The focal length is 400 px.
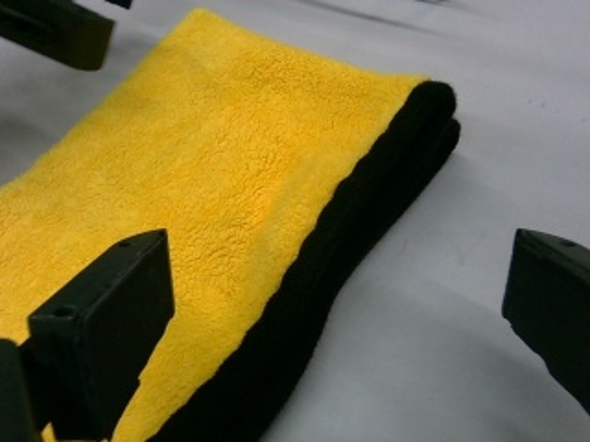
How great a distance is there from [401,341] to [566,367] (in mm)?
51

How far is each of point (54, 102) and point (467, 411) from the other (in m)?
0.249

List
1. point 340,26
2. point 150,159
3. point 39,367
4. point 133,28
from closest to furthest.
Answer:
point 39,367 < point 150,159 < point 340,26 < point 133,28

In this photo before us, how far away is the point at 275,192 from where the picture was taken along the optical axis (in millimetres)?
147

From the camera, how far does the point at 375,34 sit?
0.197 meters

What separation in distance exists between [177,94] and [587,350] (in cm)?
17.7

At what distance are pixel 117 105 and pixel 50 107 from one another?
62 millimetres

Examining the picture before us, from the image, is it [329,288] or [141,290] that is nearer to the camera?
[141,290]

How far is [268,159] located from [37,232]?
10.0cm

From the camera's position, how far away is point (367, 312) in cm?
12.7

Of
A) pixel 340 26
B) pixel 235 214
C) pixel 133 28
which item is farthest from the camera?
pixel 133 28

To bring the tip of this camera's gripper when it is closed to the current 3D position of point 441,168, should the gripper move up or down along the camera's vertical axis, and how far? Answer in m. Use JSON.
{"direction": "up", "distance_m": 0.026}

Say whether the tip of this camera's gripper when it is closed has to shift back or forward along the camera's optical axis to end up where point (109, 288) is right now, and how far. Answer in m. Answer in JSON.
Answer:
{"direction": "back", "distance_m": 0.044}

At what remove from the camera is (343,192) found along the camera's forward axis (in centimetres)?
13.1

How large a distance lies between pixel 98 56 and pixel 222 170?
7.6cm

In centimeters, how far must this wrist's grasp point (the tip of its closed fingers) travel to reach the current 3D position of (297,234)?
2.3

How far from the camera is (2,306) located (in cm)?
14.8

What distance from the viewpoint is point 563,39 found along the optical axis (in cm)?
16.8

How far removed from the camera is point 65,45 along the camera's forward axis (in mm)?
156

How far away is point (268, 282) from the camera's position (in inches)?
5.07

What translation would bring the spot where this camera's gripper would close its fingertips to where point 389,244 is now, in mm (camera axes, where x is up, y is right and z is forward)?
(-2, 22, 25)

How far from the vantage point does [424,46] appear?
0.184 metres

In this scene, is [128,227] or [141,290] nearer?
[141,290]

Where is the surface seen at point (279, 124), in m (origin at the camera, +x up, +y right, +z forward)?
(0.039, -0.006, 0.163)

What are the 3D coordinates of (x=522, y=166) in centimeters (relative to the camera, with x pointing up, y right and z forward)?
(1.9, 8.2, 14.1)

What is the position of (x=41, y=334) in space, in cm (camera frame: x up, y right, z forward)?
(-1.7, -3.8, 6.0)
